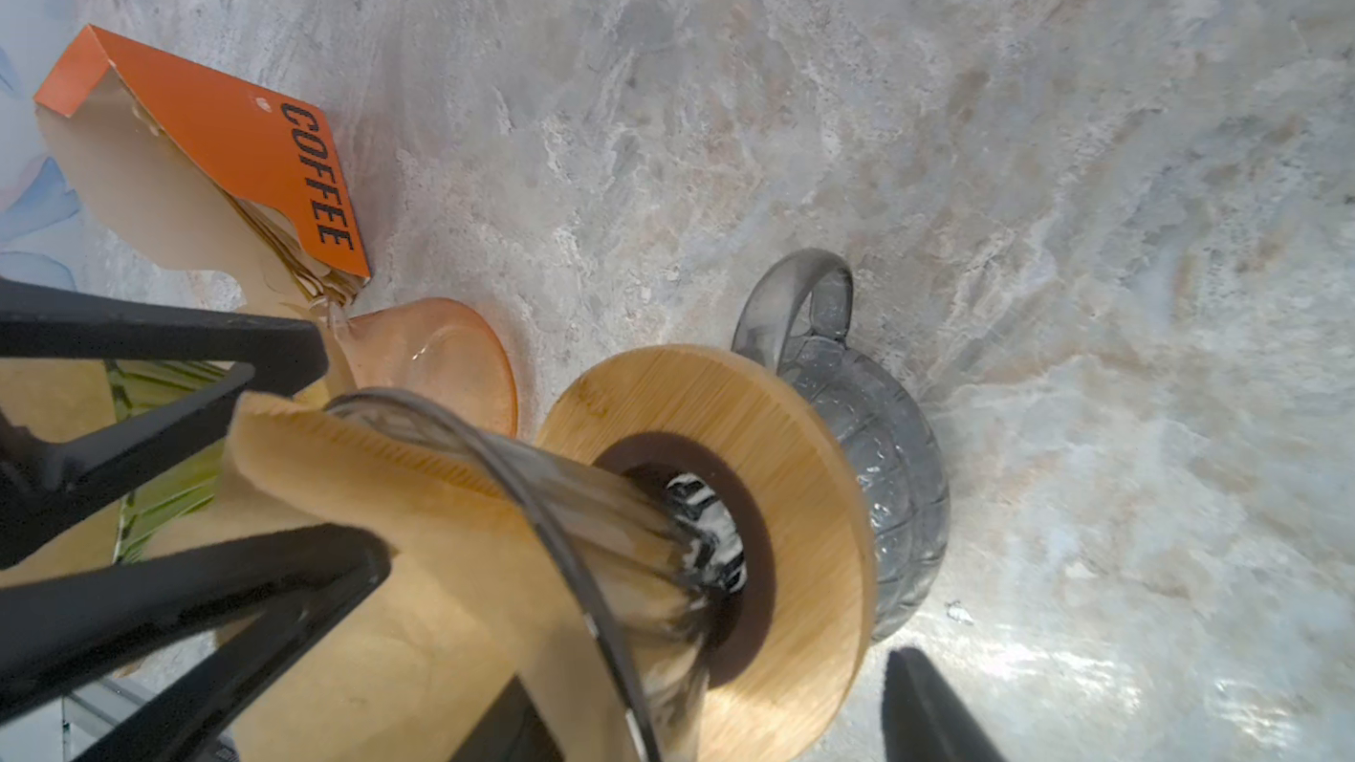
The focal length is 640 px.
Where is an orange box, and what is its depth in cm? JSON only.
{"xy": [197, 159], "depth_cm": 30.2}
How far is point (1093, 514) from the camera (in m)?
0.21
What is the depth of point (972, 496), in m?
0.23
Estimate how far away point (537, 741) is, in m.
0.07
